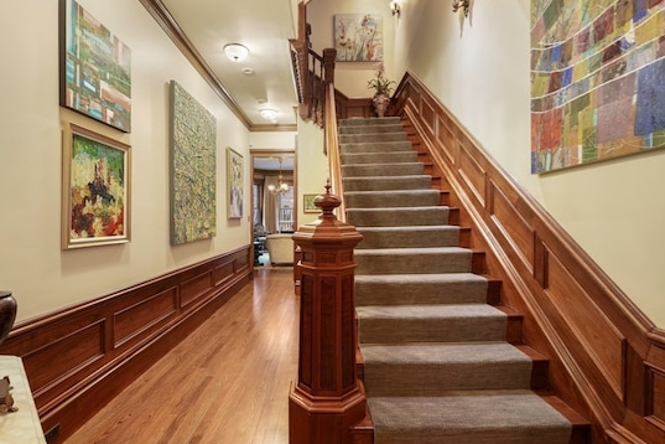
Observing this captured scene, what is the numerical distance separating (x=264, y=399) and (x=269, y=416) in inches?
7.5

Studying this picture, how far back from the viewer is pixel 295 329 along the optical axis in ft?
11.3

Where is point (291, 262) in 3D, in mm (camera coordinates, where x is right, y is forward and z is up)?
(-972, 8148, -947)

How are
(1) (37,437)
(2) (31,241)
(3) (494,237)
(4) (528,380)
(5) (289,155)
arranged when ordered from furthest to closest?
(5) (289,155)
(3) (494,237)
(4) (528,380)
(2) (31,241)
(1) (37,437)

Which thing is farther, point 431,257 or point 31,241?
point 431,257

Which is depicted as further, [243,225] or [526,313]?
[243,225]

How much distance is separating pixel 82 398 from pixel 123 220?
1.05 meters

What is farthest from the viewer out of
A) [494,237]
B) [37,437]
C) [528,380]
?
[494,237]

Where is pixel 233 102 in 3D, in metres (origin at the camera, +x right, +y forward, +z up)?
(-1.43, 4.93, 1.72)

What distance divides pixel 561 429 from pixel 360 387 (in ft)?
2.96

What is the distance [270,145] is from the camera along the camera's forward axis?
6.35 metres

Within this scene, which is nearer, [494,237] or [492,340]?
[492,340]

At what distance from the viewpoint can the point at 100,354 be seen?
81.2 inches

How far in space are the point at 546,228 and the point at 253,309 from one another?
3.33 meters

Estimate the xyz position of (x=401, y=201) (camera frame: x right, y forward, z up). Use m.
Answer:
(0.68, 3.39, 0.20)

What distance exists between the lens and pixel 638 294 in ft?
4.79

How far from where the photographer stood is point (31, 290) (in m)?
1.57

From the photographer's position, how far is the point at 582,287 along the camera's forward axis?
1.71 m

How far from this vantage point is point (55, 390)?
1714 mm

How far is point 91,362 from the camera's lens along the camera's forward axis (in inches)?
77.4

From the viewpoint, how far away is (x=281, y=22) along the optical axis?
303cm

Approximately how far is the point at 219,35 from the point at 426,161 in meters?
2.54

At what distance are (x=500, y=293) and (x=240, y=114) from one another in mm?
4615
